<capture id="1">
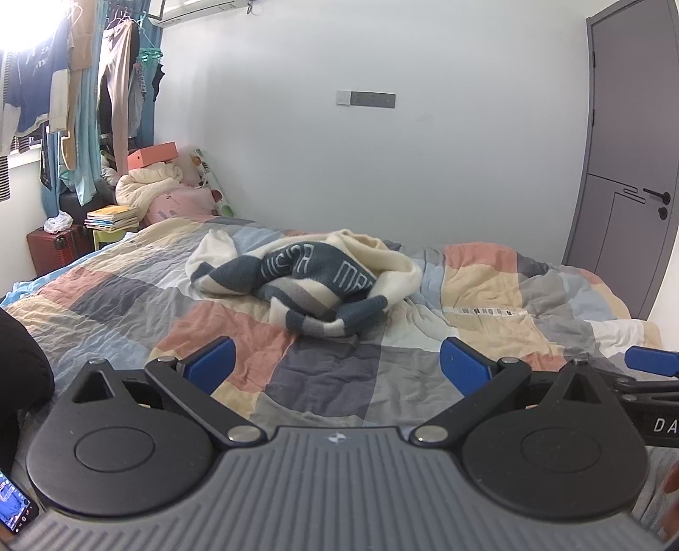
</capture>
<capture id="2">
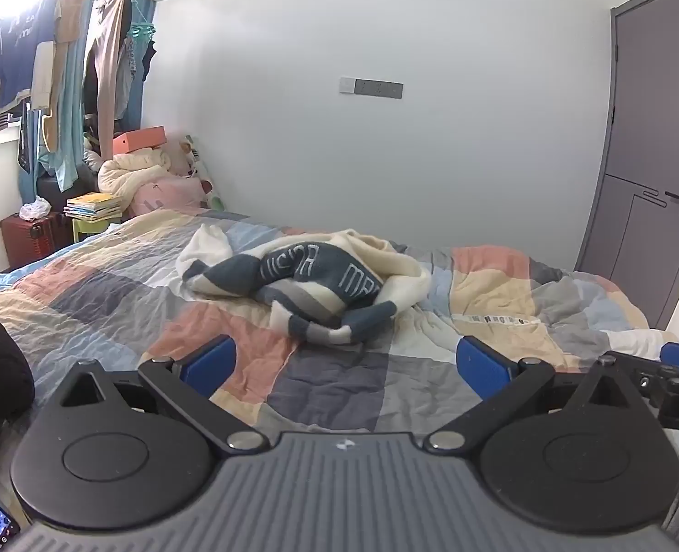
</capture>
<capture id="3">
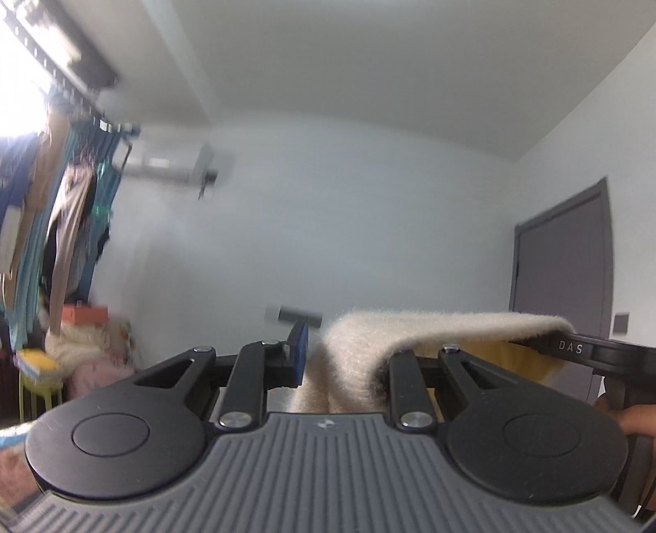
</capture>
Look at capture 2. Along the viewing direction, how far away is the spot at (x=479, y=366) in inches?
4.7 inches
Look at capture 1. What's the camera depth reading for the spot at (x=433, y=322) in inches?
24.7 inches
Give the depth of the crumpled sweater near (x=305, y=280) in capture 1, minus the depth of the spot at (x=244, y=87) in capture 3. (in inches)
-45.8 inches
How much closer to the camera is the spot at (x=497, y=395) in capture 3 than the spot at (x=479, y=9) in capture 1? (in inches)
49.0 inches
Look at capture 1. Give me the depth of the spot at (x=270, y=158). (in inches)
76.5 inches
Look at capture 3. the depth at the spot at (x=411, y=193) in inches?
80.7 inches
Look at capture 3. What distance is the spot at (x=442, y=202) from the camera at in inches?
80.3 inches
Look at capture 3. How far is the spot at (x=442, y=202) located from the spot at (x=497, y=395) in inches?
85.1 inches
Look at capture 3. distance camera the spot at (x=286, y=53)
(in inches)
55.7 inches
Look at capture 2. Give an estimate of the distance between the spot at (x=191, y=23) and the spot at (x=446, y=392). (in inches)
97.3 inches
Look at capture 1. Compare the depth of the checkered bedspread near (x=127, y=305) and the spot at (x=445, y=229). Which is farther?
the spot at (x=445, y=229)
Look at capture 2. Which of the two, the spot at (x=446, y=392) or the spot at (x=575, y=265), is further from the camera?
the spot at (x=575, y=265)
